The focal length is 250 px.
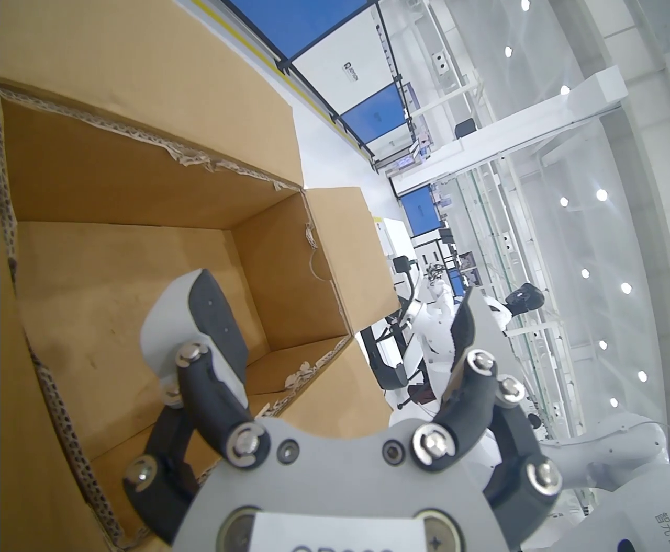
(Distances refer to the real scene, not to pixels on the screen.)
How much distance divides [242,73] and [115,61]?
5.70 inches

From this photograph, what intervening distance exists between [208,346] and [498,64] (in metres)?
7.12

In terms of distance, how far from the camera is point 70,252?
223 mm

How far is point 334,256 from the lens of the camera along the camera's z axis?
1.247ft

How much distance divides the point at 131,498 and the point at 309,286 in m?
0.32

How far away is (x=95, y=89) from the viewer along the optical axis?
13.6 cm

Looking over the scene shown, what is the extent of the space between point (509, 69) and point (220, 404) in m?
7.07

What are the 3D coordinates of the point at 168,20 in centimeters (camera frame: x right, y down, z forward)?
(-14.0, -20.6, 18.1)

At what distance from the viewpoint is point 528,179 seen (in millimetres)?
5310

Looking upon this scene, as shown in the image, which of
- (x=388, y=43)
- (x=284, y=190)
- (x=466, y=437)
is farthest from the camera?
(x=388, y=43)

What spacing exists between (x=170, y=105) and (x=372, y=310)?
348 millimetres

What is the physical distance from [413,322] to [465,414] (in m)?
0.50

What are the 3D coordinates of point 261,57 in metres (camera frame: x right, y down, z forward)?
(-0.747, -2.012, 2.198)

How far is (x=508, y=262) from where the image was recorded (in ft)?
19.24

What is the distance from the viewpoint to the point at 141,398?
0.24 metres

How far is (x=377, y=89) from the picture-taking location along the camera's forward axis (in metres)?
3.27

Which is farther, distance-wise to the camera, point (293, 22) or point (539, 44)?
point (539, 44)

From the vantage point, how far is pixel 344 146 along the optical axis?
3.83 metres

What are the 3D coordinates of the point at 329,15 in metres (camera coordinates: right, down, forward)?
(-0.119, -2.327, 2.092)

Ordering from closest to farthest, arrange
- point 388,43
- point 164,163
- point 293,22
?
1. point 164,163
2. point 293,22
3. point 388,43

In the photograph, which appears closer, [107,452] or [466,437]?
[466,437]

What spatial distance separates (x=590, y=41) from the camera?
3.10 m
